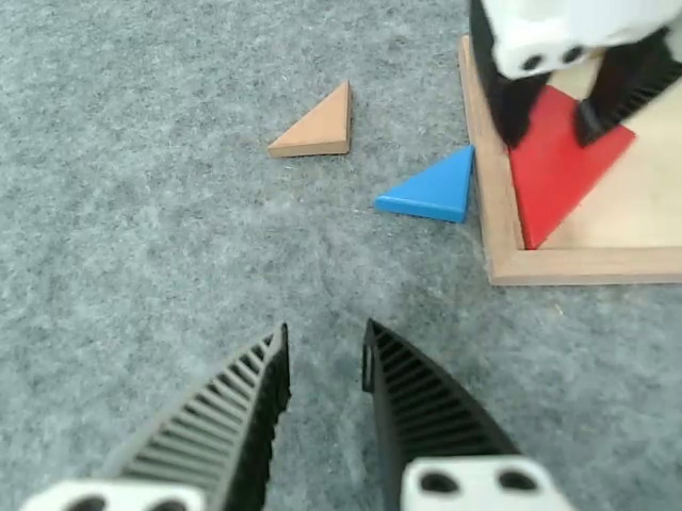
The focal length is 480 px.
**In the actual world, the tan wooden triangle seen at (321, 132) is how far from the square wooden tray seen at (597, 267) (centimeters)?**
11.8

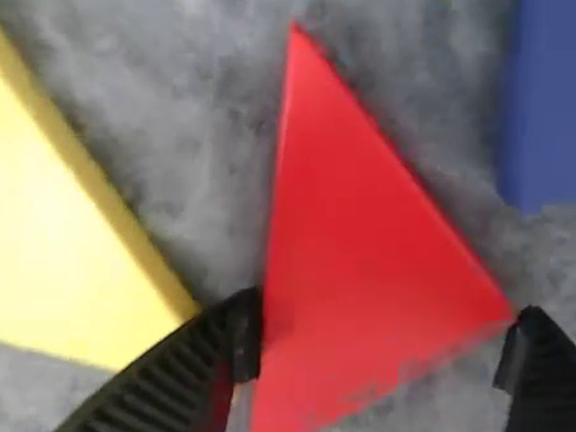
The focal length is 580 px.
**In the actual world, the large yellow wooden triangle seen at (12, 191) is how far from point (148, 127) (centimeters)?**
2.7

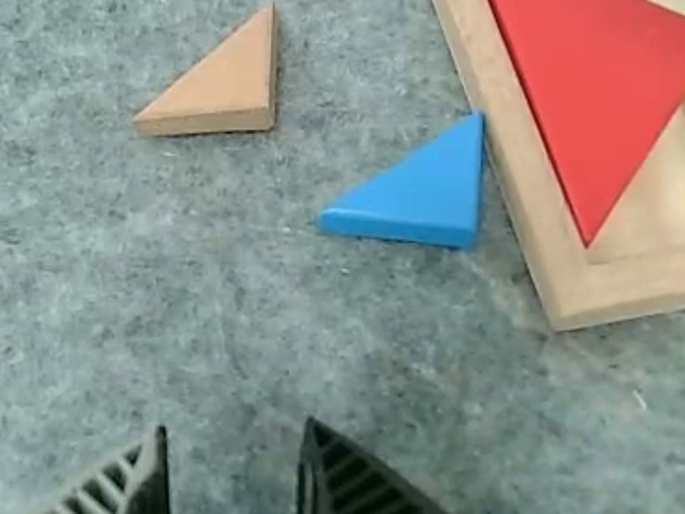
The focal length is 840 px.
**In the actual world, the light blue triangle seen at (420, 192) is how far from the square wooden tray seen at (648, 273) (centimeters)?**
5.1

